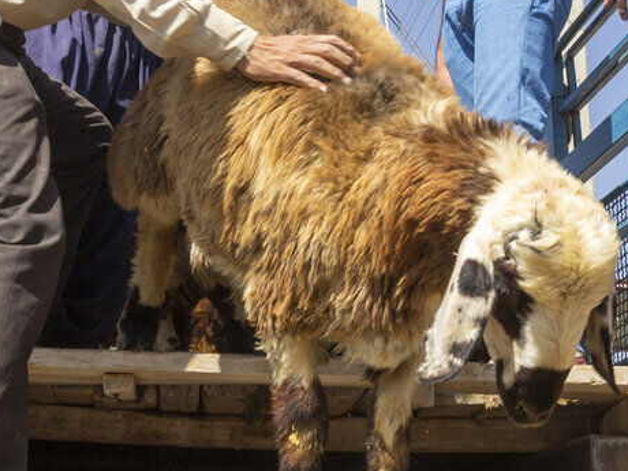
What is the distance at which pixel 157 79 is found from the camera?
160 inches

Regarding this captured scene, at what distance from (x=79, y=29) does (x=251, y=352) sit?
1615 mm

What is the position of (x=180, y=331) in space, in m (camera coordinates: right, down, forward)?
(-0.53, 0.38, 4.44)

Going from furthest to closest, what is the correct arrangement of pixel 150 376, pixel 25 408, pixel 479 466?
pixel 479 466 → pixel 150 376 → pixel 25 408

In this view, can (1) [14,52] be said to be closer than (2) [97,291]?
Yes

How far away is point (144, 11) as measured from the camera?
10.1ft

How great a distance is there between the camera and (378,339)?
3.45m

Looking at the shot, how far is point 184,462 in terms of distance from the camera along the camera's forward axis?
473 centimetres

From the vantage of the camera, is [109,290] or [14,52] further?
[109,290]

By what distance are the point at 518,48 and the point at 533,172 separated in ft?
4.10

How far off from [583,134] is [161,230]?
2.33 metres

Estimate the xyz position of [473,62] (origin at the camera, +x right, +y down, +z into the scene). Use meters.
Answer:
(0.69, -0.77, 4.88)

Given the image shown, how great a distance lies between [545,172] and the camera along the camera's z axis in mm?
3277

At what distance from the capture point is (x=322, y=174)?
3434 mm

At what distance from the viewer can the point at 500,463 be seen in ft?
15.6

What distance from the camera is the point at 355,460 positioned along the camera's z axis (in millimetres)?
4714

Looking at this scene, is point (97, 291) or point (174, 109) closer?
point (174, 109)

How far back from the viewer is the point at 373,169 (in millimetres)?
3398

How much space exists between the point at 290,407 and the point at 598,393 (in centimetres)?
99

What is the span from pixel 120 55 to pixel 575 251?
249cm

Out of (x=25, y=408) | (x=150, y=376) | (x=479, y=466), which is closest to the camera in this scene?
(x=25, y=408)

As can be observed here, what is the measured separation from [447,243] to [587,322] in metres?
0.46

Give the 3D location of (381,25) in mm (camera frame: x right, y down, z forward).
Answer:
(260, -820, 4293)
